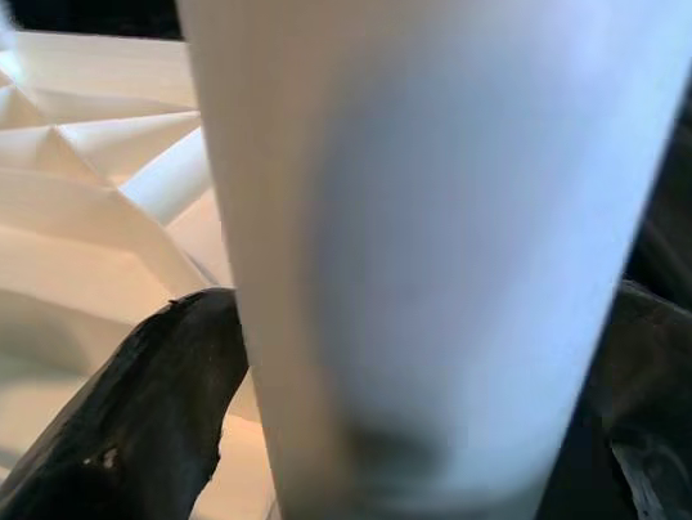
The point at (509, 439) or the point at (221, 303): which one is farther away from the camera?

the point at (221, 303)

How much is the distance from the point at (205, 376) to the point at (509, 439)?

4.1 centimeters

Depth reading at the point at (189, 377)?

7.1 centimeters

More than 14 centimeters between the camera and the point at (205, 434)? Write 1 for yes and 0 for no.

0

If you stretched a string from the point at (189, 377) straight to the point at (299, 458), how long would it be?

1.8 centimeters

Guess how far the point at (205, 376) is from the lens.

7.4 centimeters

